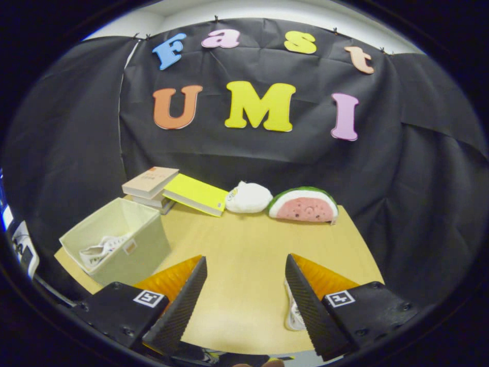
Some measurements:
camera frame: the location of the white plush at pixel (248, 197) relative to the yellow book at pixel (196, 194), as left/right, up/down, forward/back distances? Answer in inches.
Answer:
right: 8.7 inches, down: 0.6 inches, back: 0.6 inches
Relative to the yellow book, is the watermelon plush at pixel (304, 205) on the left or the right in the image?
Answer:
right
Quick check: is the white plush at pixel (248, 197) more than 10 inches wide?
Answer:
no
